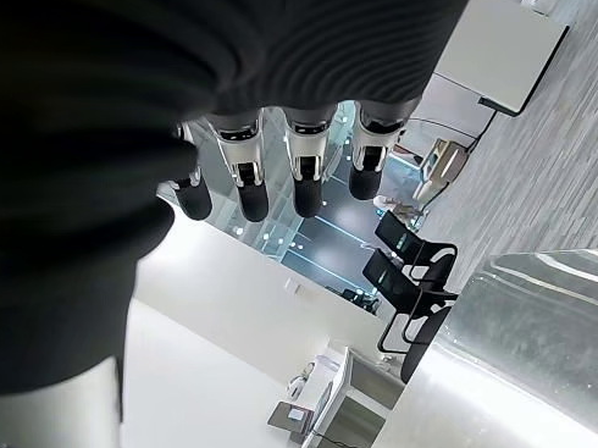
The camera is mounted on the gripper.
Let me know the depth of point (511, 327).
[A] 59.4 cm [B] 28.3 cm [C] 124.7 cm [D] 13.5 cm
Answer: B
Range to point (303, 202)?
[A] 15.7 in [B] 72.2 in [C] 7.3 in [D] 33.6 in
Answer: C
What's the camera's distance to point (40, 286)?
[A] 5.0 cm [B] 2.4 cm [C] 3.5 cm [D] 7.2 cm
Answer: A
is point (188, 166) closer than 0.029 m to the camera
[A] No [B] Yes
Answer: A
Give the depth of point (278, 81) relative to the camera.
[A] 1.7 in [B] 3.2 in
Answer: B
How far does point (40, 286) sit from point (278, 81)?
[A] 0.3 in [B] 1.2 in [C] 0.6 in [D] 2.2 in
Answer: D
